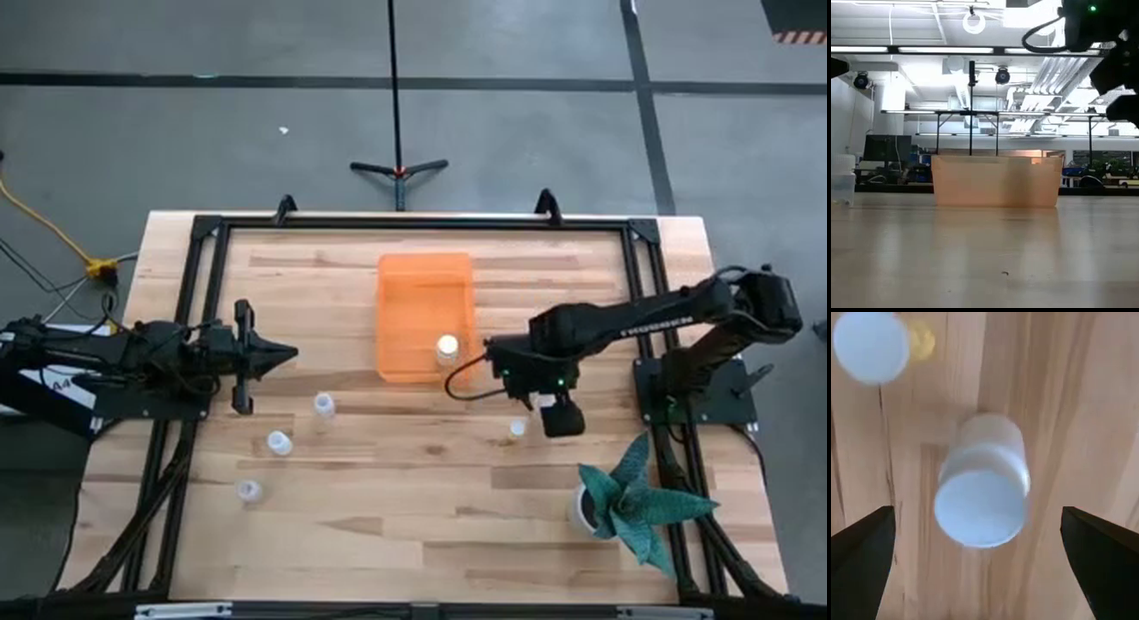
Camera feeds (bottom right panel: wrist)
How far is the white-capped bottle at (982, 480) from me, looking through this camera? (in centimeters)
10.7 cm.
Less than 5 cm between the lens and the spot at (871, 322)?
No.
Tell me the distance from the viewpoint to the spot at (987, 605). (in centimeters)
22.8 cm.
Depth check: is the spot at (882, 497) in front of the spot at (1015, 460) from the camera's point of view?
No.
